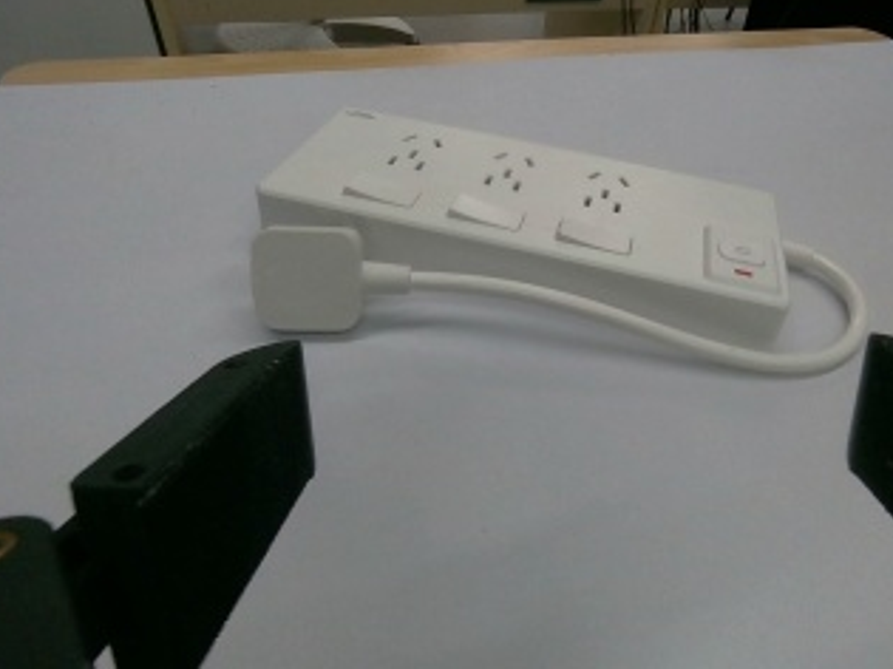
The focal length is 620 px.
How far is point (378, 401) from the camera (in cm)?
20.5
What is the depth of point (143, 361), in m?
0.207
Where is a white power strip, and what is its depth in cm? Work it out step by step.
Location: (650, 239)
Opposite edges: (280, 168), (788, 275)
Size in pixels = √((788 - 280)² + (275 - 168)²) = 519 px
Actual size ≈ 21.0 cm
Depth = focal length · actual size / size in pixels = 620 · 21.0 / 519 = 25.1 cm
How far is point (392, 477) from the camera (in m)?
0.184
